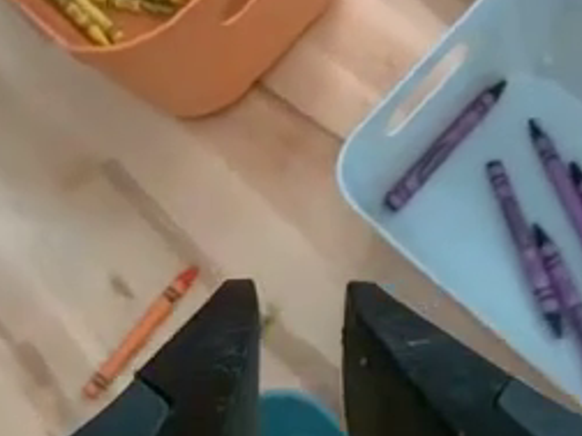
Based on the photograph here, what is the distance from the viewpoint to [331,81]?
0.43 meters

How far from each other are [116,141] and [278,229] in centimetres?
12.1

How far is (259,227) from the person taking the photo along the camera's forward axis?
0.42 metres

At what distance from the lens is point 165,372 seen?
0.248 feet

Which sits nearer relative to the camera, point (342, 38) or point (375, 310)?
point (375, 310)

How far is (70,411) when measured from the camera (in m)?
0.41

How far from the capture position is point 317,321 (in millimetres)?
393

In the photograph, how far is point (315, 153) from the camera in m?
0.42

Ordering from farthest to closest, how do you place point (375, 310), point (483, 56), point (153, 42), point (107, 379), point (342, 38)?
point (342, 38) > point (107, 379) > point (483, 56) > point (153, 42) > point (375, 310)

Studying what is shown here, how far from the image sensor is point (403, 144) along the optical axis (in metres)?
0.37

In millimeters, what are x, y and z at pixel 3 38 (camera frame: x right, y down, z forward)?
(-199, -125, 503)

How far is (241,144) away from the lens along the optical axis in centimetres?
43.5

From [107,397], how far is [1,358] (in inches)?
2.90

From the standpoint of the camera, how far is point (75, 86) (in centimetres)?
47.5

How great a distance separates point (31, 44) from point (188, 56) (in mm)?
190

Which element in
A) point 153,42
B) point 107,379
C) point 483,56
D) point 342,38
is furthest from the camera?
point 342,38

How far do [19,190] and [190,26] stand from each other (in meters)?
0.19

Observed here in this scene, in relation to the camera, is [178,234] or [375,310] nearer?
[375,310]

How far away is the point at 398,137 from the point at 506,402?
29.7cm

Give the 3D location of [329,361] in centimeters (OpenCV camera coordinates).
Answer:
(1.9, 7.2, 38.6)

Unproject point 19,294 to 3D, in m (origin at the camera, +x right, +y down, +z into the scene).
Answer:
(-0.162, 0.045, 0.438)

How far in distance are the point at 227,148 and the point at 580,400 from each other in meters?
0.23

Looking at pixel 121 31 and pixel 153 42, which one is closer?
pixel 153 42
